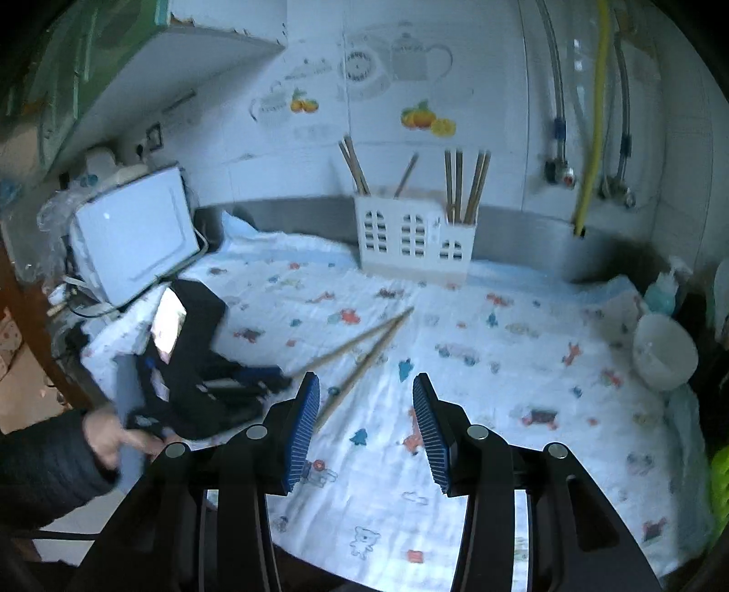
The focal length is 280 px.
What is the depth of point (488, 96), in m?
0.34
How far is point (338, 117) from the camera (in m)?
0.44
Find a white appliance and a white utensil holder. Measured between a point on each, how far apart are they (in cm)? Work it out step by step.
White appliance: at (132, 233), depth ≈ 44.5 cm
White utensil holder: at (406, 237), depth ≈ 42.3 cm
Gap across the image ≈ 57.8 cm
Depth gap = 44.5 − 42.3 = 2.2 cm
Straight-line distance = √(gap across the image² + depth gap²) = √(57.8² + 2.2²) = 57.8 cm
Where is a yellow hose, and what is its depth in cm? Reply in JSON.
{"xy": [586, 183], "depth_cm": 34.7}
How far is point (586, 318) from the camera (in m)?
0.35
